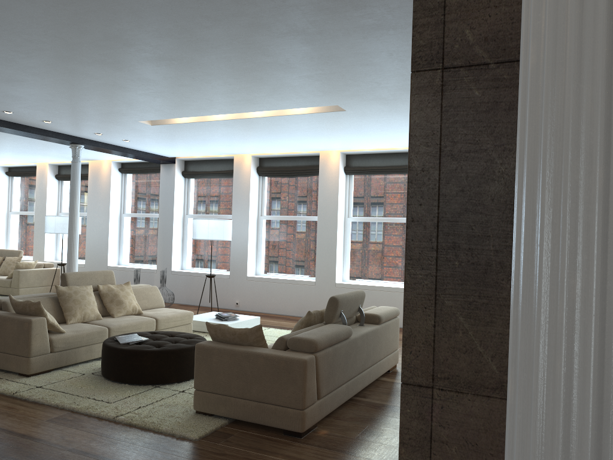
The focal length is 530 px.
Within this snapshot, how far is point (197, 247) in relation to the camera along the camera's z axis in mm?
11144

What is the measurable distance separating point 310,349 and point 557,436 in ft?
12.3

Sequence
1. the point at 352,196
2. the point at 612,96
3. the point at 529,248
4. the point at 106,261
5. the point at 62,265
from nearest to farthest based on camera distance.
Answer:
the point at 612,96 < the point at 529,248 < the point at 352,196 < the point at 62,265 < the point at 106,261

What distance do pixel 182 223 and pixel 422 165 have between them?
1004 centimetres

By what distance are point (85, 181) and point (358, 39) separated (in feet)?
33.8

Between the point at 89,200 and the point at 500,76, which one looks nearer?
the point at 500,76

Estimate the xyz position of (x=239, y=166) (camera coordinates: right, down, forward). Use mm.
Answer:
(-1313, -1243, 10351)

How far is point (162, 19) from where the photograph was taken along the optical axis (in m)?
3.79

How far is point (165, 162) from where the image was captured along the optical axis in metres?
10.9

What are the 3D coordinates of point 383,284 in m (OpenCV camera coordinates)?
(1.36, 0.97, 9.38)

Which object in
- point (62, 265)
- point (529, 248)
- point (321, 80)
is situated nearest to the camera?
point (529, 248)

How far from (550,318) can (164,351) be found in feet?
16.5

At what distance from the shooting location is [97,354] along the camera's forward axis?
591 centimetres

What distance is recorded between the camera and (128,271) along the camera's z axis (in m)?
11.5

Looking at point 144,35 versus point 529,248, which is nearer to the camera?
point 529,248

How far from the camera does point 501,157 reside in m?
1.60

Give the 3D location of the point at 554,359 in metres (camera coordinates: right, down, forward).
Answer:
(0.19, 0.10, 0.41)

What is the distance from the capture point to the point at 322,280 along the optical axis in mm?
9522

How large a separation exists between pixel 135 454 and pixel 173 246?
7.79 metres

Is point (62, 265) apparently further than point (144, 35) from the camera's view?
Yes

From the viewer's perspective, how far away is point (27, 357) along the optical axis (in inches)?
204

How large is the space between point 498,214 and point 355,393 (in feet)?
11.8

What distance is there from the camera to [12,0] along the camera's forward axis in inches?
140
